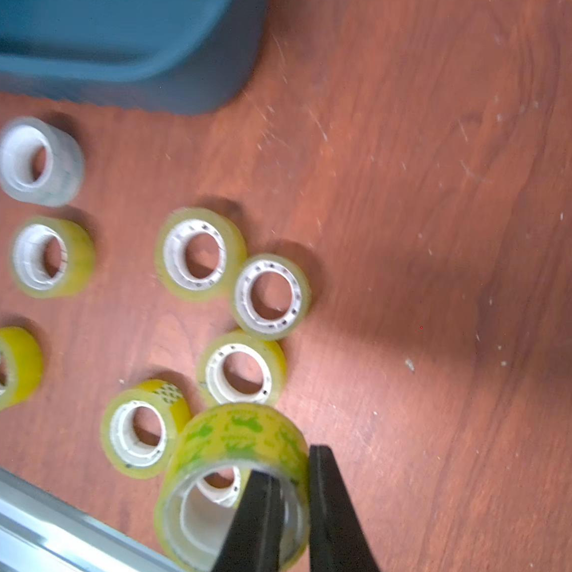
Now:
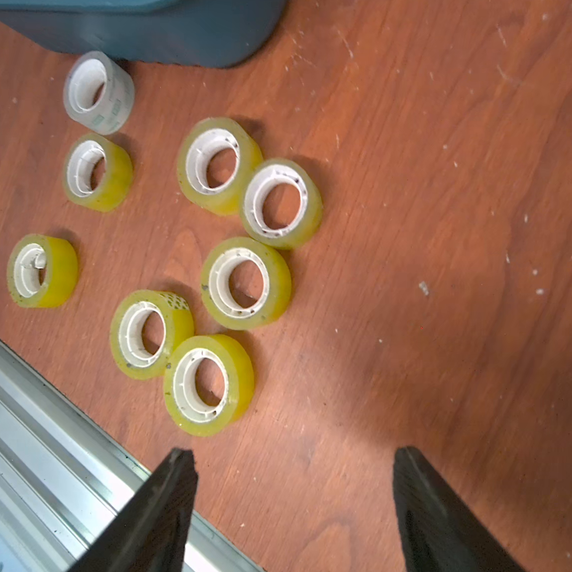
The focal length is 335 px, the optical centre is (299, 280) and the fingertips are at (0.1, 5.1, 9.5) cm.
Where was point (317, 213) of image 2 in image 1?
[307, 299]
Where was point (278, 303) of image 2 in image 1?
[279, 389]
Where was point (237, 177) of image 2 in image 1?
[225, 273]
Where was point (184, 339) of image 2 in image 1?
[184, 426]
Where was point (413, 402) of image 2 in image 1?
[407, 462]
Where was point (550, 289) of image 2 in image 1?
[512, 361]
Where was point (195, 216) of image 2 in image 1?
[176, 300]
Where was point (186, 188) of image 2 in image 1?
[167, 280]
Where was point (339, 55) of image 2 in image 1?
[314, 138]
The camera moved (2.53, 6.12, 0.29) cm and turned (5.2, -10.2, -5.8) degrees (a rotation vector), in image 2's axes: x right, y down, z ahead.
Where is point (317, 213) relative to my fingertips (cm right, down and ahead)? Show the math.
Match in image 1: (307, 299)
Lens distortion: small
Without the rotation = (307, 299) rotated by (-5.2, 10.2, 5.8) degrees = (364, 334)
Shift in y = 334 - 213 = 121 px
Pixels from centre = 334 - 280 = 54 px
Depth = (focal length · move down - pixels from centre · move ahead) / shift = (335 · 6.12 - 54 · 0.29) / 121 = (2050.2 - 15.66) / 121 = 2034.54 / 121 = 16.8 cm
Right of the camera ≈ 0.9 cm
Down from the camera ≈ -3.2 cm
From the fingertips = (right, down, depth) - fingertips = (0.9, -3.2, 16.8) - (0.1, 5.1, 9.5) = (0.8, -8.3, 7.3) cm
Is that point where the fingertips would close? no
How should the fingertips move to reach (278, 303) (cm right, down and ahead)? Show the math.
Match in image 1: (279, 389)
Lens distortion: small
Without the rotation = (279, 389) rotated by (-5.2, 10.2, 5.8) degrees = (326, 424)
Shift in y = 424 - 303 = 121 px
Pixels from centre = 424 - 280 = 144 px
Depth = (focal length · move down - pixels from centre · move ahead) / shift = (335 · 6.12 - 144 · 0.29) / 121 = (2050.2 - 41.76) / 121 = 2008.44 / 121 = 16.6 cm
Right of the camera = (x - centre x) · depth / focal length = (278 - 299) · 16.6 / 335 = -1.0 cm
Down from the camera = (y - centre y) · depth / focal length = (303 - 280) · 16.6 / 335 = 1.1 cm
From the fingertips = (right, down, depth) - fingertips = (-1.0, 1.1, 16.6) - (0.1, 5.1, 9.5) = (-1.1, -4.0, 7.1) cm
Is that point where the fingertips would close? no
